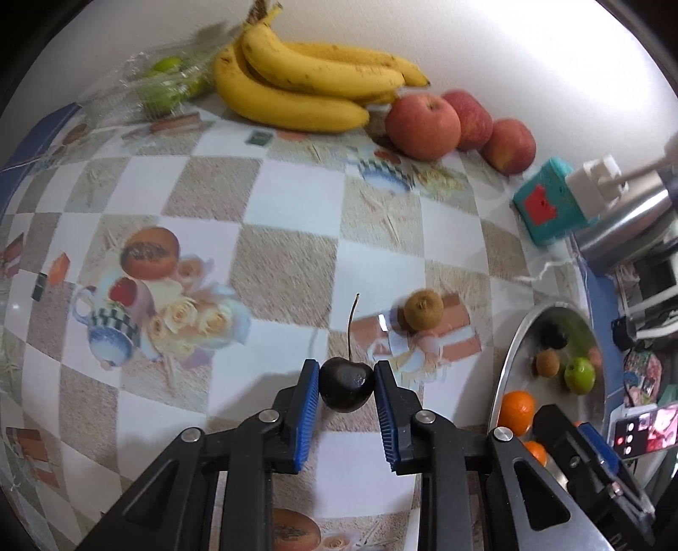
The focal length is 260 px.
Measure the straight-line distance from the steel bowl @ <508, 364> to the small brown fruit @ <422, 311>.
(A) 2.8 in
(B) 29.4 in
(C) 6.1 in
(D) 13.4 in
(A) 2.8 in
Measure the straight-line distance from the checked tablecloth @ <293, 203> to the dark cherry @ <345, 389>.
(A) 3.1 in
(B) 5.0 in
(B) 5.0 in
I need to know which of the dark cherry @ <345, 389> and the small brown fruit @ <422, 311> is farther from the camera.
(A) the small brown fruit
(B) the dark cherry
(A) the small brown fruit
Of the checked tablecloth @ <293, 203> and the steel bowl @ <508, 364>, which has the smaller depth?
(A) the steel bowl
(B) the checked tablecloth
(A) the steel bowl
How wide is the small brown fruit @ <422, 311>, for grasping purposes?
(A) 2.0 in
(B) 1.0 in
(B) 1.0 in
